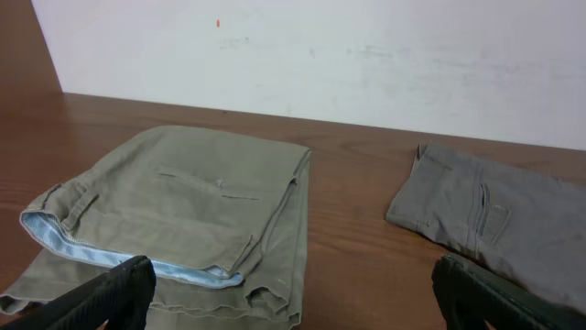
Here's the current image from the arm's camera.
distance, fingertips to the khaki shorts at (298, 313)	0.178 m
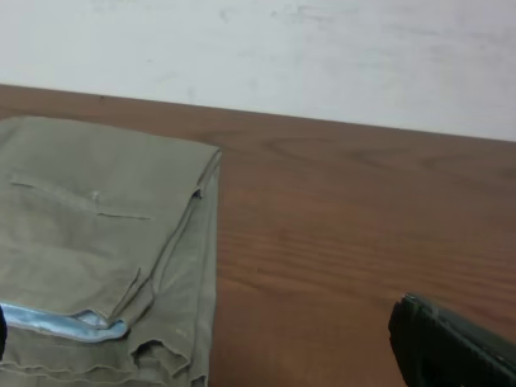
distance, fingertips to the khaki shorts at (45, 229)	0.249 m
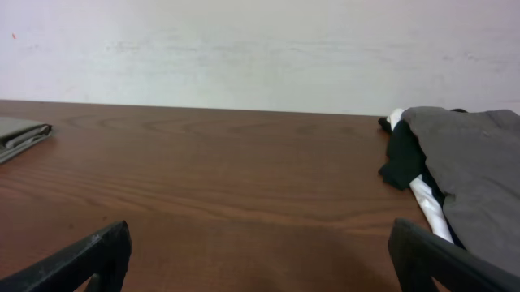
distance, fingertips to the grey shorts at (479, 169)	0.372 m
